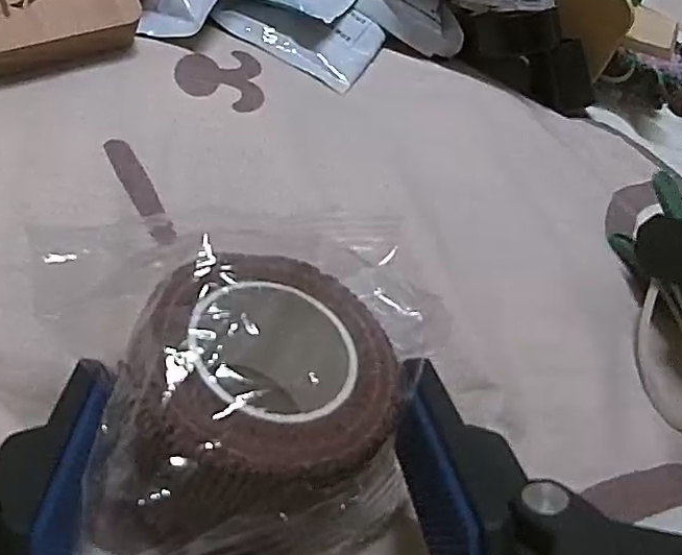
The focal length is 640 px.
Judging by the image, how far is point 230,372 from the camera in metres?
0.099

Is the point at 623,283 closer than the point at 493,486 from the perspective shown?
No

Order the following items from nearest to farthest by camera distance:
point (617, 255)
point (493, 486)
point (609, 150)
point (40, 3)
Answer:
point (493, 486)
point (40, 3)
point (617, 255)
point (609, 150)

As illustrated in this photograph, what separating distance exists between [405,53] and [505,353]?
0.473 feet

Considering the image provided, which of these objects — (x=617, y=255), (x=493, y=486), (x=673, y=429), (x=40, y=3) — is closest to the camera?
(x=493, y=486)

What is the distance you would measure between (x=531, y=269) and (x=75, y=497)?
5.17 inches

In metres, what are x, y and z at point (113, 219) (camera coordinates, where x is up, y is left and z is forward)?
(0.013, 0.053, 0.142)

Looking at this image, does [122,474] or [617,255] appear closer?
[122,474]

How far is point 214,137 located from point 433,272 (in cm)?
7.0

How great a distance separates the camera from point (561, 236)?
18.9cm

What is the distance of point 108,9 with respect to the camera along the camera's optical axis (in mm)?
181

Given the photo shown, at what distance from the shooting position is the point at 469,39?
0.830 feet

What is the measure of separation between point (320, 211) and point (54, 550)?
0.358ft

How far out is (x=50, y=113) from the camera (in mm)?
160

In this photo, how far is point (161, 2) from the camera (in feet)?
0.655

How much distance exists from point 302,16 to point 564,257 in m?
0.131

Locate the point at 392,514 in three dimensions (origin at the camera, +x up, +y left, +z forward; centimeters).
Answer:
(-4.4, -1.1, 11.5)

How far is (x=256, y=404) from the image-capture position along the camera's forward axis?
0.316 ft

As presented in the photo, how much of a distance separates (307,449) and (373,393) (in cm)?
1.6

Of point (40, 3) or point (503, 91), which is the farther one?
point (503, 91)

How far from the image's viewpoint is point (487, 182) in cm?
19.5

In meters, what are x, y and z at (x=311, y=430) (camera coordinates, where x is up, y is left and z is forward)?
(-0.023, 0.004, 0.097)

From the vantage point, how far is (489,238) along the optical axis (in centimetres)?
17.6
